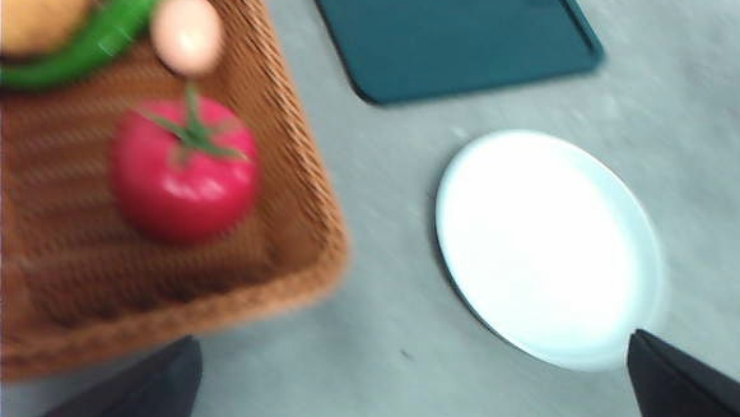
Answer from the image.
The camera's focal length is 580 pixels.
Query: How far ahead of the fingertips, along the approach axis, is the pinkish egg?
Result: I'd say 11.4 inches.
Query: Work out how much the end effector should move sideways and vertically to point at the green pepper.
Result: Shift 7.9 inches to the left and 2.0 inches up.
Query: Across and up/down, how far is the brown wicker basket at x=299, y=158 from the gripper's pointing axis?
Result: To line the gripper up with the brown wicker basket at x=299, y=158 in its own frame, it should move 2.8 inches to the left and 0.9 inches down.
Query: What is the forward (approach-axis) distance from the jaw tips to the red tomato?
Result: The red tomato is 7.3 inches ahead.
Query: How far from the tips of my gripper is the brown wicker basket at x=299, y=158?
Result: The brown wicker basket is 9.5 inches away.
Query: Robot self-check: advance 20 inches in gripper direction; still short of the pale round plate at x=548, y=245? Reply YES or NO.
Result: NO
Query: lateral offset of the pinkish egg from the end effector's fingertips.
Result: From here, 5.9 inches to the left.
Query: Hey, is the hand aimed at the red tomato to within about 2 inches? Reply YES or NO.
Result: NO
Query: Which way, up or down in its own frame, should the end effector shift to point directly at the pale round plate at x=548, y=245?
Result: To aim directly at the pale round plate at x=548, y=245, the end effector must shift, in its own frame, down.
